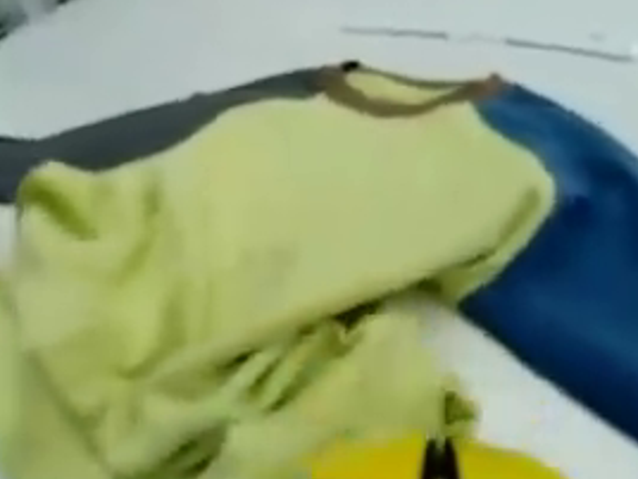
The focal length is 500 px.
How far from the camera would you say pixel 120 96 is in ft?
1.66

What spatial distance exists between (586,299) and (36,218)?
276mm

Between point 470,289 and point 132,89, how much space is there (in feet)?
1.49

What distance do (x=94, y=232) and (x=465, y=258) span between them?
193 millimetres

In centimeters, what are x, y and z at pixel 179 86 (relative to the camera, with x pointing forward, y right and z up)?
(47.3, -14.5, 14.8)

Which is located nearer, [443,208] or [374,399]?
[374,399]

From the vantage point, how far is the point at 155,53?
60.0cm

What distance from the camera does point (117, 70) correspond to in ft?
1.94

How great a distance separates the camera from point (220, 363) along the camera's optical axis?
175 mm

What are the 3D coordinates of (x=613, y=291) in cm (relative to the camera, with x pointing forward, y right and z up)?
(17.6, 11.7, -2.3)

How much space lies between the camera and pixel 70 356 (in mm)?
181

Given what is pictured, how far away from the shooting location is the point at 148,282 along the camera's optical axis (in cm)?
21.9

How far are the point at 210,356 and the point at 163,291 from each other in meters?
0.05

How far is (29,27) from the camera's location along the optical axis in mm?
1385

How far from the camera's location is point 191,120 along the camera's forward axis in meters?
0.39

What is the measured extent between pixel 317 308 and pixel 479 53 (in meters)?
0.30

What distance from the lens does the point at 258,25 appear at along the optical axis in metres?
0.58

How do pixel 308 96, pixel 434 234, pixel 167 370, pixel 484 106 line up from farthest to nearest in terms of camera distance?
pixel 308 96 > pixel 484 106 > pixel 434 234 > pixel 167 370

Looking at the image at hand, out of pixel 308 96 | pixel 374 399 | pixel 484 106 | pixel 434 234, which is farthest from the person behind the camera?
pixel 308 96

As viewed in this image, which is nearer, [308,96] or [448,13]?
[308,96]

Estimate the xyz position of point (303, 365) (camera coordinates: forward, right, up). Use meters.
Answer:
(0.168, -0.006, -0.043)

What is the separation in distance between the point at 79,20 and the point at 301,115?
1.06m

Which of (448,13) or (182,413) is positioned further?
(448,13)
